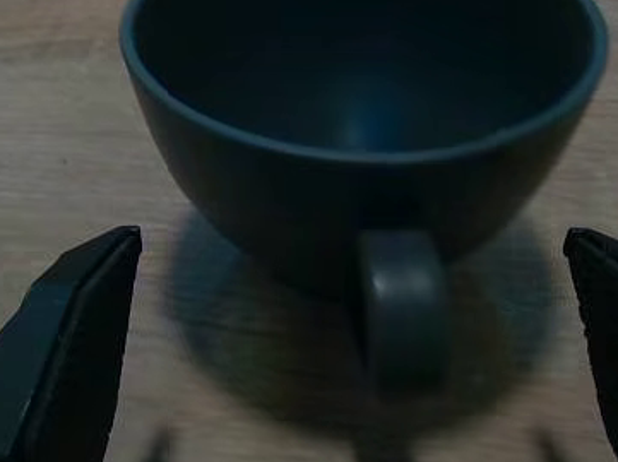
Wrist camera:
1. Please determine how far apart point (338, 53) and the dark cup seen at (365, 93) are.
My estimate is 13 millimeters.
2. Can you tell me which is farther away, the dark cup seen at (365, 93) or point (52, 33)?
Point (52, 33) lies farther out.
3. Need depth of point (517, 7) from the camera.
Roughly 161 millimeters from the viewpoint.
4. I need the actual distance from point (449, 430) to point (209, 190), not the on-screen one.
About 74 millimeters apart.
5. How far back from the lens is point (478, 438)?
Roughly 152 millimeters.
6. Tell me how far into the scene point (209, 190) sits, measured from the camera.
Looks like 130 millimeters.
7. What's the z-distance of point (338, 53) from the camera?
The camera is 187 millimeters from point (338, 53).
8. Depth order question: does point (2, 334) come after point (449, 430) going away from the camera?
No
